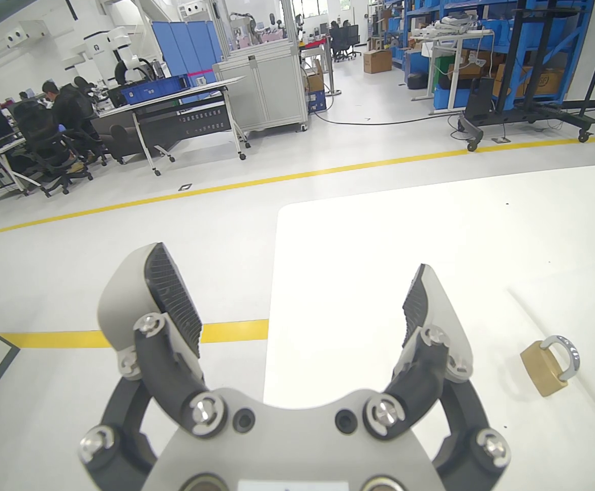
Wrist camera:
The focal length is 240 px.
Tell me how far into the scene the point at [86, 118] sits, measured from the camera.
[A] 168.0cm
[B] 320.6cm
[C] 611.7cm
B

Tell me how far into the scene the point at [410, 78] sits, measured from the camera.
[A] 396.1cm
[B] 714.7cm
A

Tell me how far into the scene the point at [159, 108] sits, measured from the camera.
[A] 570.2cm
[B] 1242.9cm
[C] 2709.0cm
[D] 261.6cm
D

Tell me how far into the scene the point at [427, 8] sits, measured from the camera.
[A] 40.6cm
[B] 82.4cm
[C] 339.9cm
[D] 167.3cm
C

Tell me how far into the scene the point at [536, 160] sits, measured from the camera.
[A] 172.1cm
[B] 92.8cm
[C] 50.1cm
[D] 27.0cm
A

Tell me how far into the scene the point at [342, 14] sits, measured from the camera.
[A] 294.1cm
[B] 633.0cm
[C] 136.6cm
B

